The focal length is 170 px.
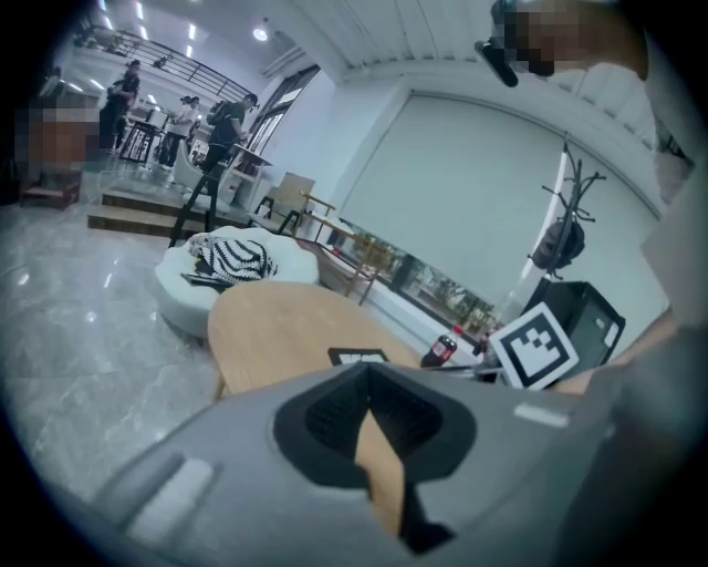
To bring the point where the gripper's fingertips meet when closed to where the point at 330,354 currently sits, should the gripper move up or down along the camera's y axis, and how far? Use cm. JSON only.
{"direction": "down", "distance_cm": 10.9}

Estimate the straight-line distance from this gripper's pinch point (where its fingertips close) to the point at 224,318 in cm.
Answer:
29.0

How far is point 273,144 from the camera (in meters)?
2.195

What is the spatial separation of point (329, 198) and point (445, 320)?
4.974 feet

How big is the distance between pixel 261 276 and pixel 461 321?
1571 millimetres

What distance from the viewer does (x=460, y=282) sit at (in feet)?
3.750

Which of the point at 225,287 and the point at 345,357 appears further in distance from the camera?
the point at 225,287

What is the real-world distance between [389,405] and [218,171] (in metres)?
3.552

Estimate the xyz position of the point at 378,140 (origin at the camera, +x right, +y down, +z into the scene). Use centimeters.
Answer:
(19.9, -146.1, 147.5)

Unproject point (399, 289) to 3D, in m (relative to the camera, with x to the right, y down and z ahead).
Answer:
(0.352, 0.105, 1.447)

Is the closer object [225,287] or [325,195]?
[225,287]

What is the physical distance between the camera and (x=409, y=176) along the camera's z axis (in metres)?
1.343

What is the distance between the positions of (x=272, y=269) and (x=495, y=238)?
4.928ft

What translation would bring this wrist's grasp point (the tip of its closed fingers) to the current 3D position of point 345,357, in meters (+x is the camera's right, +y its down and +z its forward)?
(-0.039, 0.121, 0.235)

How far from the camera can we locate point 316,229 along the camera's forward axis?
1595mm

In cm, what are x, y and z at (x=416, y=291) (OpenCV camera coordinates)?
(54.1, 13.6, 155.1)

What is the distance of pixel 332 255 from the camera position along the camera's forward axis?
133.0 cm

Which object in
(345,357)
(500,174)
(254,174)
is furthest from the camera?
(254,174)

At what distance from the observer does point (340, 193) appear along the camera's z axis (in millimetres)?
1560

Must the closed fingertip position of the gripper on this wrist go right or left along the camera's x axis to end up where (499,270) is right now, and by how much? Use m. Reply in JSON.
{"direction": "right", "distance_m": 0.999}

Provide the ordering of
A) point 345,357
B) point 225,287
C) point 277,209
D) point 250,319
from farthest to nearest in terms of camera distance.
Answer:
point 277,209, point 225,287, point 345,357, point 250,319

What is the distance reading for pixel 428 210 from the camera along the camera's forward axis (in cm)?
126.5

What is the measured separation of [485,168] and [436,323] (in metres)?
1.328

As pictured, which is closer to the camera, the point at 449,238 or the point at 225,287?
the point at 225,287

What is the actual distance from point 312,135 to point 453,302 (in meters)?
2.561

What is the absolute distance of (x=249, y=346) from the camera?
0.237 m

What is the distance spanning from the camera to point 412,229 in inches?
52.34
